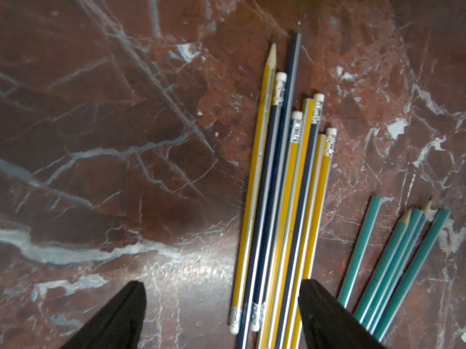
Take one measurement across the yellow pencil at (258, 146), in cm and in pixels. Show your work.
True span ≈ 18.6 cm
Endpoints: (233, 333), (273, 43)
Apparent span = sqrt((273 - 233)^2 + (333 - 43)^2) = 293 px
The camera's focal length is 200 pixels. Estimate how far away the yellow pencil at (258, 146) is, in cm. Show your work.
Distance = focal length * true span / apparent span = 200 * 18.6 / 293 = 12.7 cm
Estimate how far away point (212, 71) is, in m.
0.12
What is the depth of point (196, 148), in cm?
12.5
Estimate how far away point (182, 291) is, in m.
0.13
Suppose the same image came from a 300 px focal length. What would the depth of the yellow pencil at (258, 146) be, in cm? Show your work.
Distance = focal length * true span / apparent span = 300 * 18.6 / 293 = 19.0 cm
